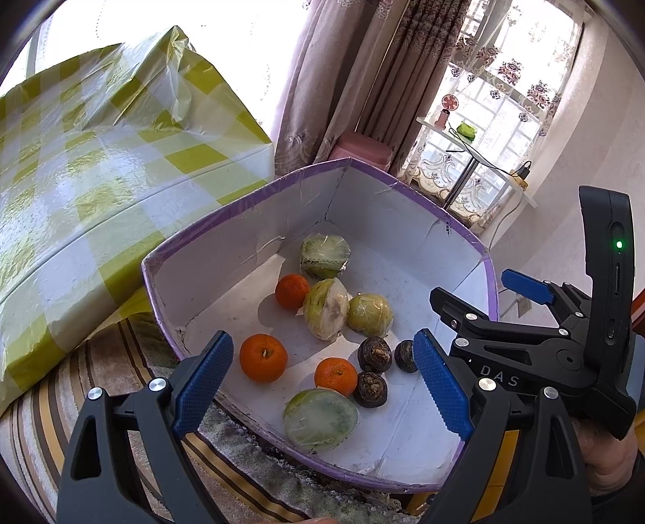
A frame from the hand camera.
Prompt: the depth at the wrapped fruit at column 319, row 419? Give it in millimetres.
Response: 172

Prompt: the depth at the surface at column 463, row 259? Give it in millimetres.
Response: 315

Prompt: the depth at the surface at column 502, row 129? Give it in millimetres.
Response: 1214

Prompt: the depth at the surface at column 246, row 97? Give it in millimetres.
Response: 795

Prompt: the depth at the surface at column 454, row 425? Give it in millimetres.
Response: 63

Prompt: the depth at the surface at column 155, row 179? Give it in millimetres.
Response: 188

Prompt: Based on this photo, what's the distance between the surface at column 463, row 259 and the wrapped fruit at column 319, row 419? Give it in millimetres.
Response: 281

